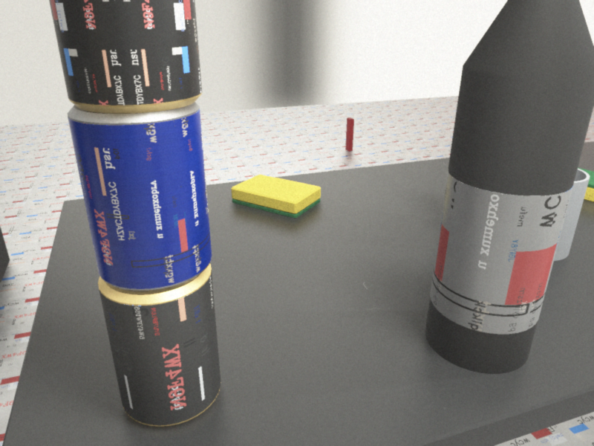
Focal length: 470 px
- the spot at (30, 215) farther than the spot at (108, 33) by: 221.9 centimetres
- the spot at (97, 126) / the can seen at (144, 195) distance: 4.3 centimetres
- the sponge seen at (276, 195) range from camera: 67.6 centimetres
- the can seen at (144, 195) z-depth: 26.4 centimetres
- farthest of the spot at (545, 229) and the spot at (97, 126): the spot at (545, 229)
- the spot at (89, 268) camera depth: 53.8 centimetres
- depth at the spot at (305, 177): 82.4 centimetres
